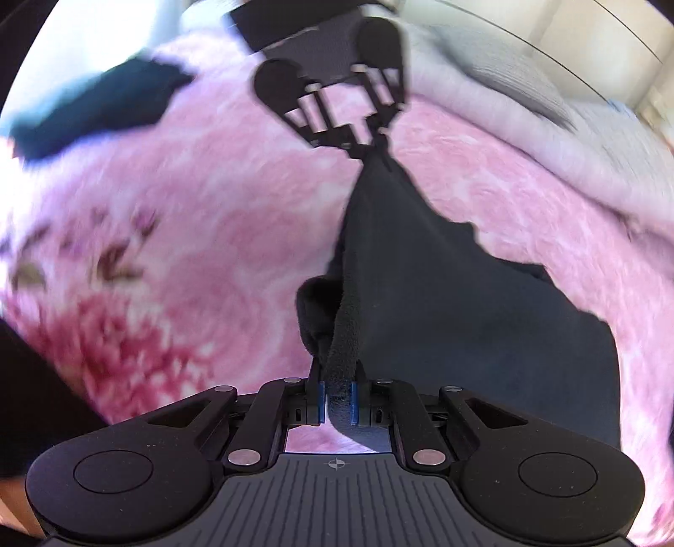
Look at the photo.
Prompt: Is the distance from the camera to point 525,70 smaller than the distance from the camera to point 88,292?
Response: no

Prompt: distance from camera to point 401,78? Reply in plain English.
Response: From where the picture was taken, point 401,78 is about 0.186 m away.

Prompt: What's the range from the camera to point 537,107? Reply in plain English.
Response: Seen from the camera, point 537,107 lies at a depth of 0.591 m.

